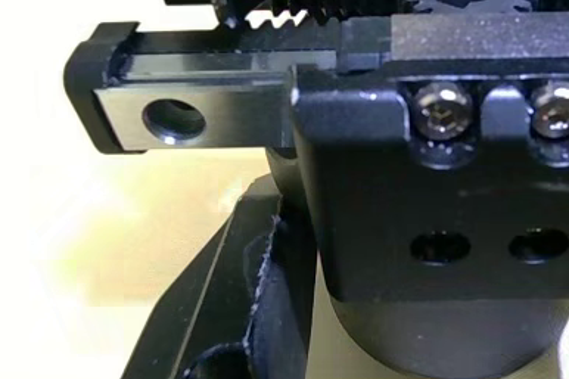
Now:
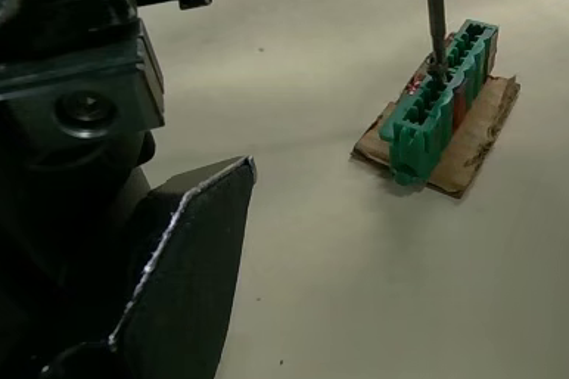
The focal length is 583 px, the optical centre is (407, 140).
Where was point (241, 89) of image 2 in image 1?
out of view
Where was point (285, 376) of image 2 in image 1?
out of view
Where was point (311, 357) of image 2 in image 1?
out of view
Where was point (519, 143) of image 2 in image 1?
out of view
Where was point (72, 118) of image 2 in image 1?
moved
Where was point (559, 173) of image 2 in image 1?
out of view
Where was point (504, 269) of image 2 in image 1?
out of view
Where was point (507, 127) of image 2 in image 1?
out of view
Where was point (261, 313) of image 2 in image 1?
out of view
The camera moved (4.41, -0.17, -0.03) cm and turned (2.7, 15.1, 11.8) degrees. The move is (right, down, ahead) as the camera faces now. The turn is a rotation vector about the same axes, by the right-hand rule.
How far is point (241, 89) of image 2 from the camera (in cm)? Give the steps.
In image 1: out of view, so can't triangulate
Depth ≈ 15.0 cm
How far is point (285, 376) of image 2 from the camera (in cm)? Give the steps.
In image 1: out of view, so can't triangulate
Depth ≈ 9.6 cm
